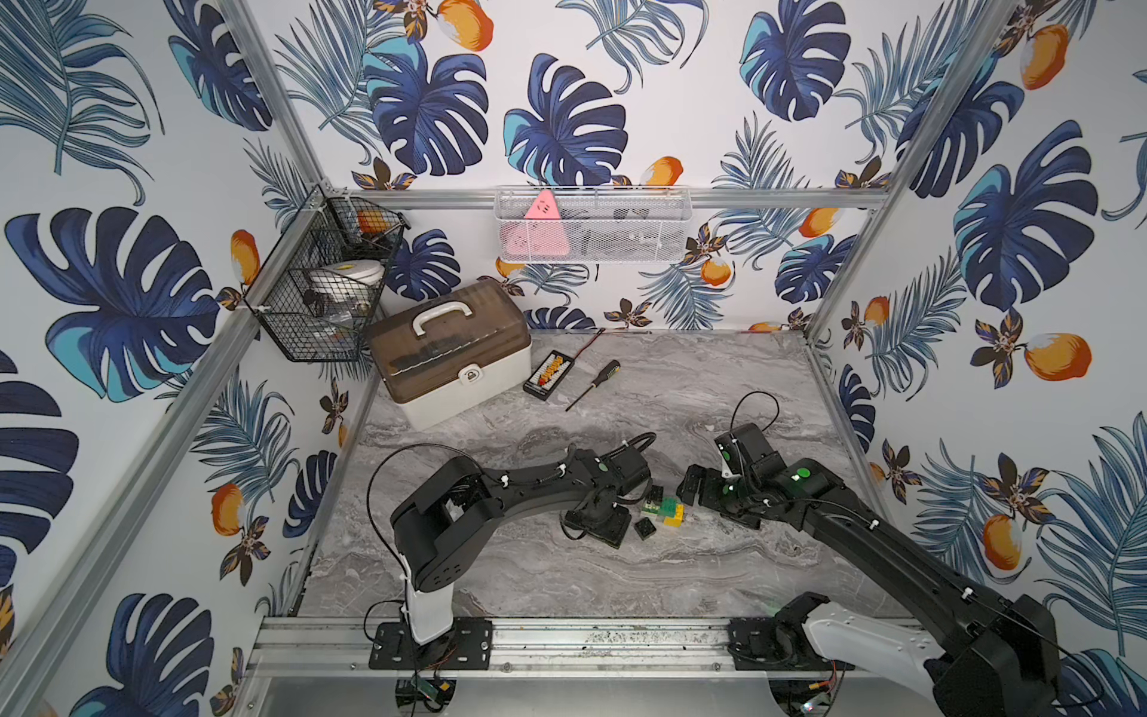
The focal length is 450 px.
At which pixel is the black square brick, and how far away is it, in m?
(644, 528), 0.873 m
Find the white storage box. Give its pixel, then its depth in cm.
(447, 356), 90.3 cm
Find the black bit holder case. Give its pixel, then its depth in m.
(548, 376), 1.109 m
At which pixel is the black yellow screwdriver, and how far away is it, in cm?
(613, 367), 112.2 cm
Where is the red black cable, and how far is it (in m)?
(600, 331), 1.236 m
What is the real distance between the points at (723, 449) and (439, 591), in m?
0.42
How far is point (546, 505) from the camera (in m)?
0.57
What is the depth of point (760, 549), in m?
0.86
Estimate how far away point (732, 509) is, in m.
0.70
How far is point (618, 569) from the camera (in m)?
0.85
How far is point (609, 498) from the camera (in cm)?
64.4
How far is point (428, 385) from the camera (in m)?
0.93
